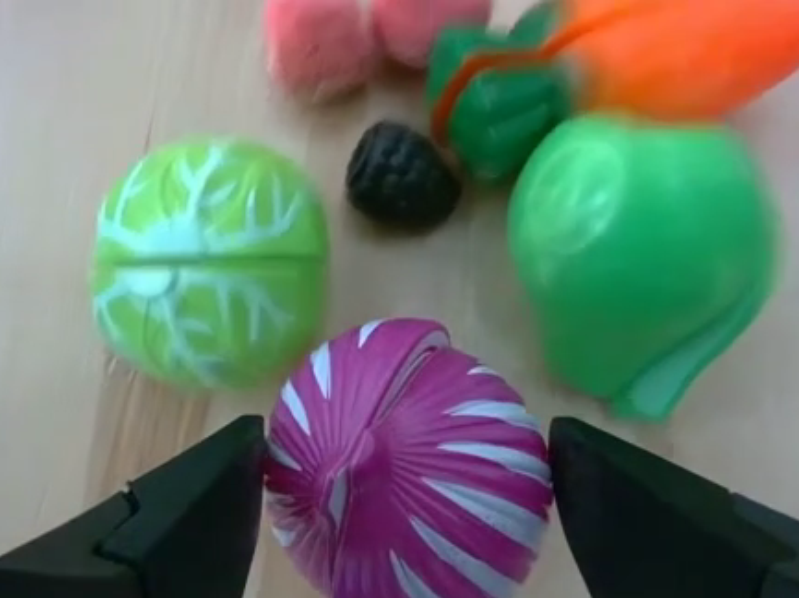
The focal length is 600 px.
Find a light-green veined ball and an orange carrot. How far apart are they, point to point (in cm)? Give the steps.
Light-green veined ball: pixel (211, 264), depth ≈ 10.8 cm
Orange carrot: pixel (681, 52), depth ≈ 12.3 cm
Difference across the image ≈ 10.5 cm
Depth difference = 12.3 - 10.8 = 1.5 cm
Distance = √(difference across the image² + depth difference²) = √(10.5² + 1.5²) = 10.6 cm
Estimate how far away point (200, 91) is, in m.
0.16
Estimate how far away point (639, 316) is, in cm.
11.0
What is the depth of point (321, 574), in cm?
10.3
